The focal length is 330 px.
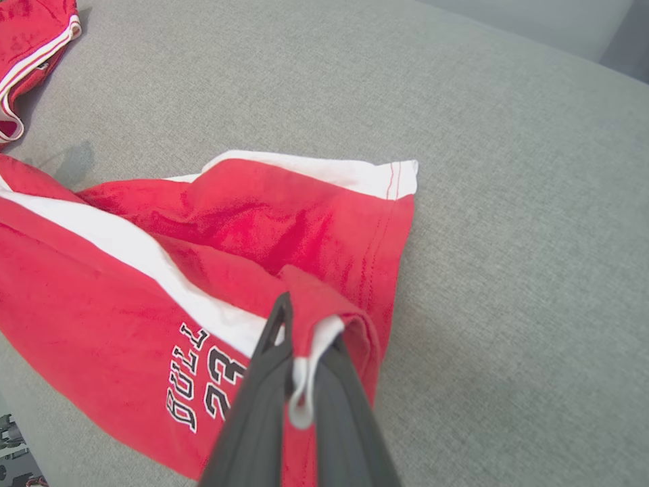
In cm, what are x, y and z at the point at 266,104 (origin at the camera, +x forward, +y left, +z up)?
(25.7, 4.5, 10.5)

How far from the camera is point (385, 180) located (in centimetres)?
20.4

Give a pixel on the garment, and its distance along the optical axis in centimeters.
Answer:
[133,283], 16.6 centimeters

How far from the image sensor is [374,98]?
236 mm

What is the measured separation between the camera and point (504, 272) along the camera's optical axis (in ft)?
0.560

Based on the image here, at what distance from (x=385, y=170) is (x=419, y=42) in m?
0.114

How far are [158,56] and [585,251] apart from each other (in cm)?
37.6

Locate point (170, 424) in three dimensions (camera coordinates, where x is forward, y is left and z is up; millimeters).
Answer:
(156, 78, -92)

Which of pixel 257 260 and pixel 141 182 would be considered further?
pixel 141 182

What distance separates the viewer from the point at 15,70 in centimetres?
32.9

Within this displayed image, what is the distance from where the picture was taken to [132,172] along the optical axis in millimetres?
267

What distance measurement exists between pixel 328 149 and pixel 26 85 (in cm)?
36.1

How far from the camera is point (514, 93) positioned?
0.711 feet

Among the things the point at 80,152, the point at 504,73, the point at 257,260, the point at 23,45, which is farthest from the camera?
the point at 23,45

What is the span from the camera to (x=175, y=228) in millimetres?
217

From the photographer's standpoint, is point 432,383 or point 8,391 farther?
point 8,391

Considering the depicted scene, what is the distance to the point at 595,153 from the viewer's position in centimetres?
18.9
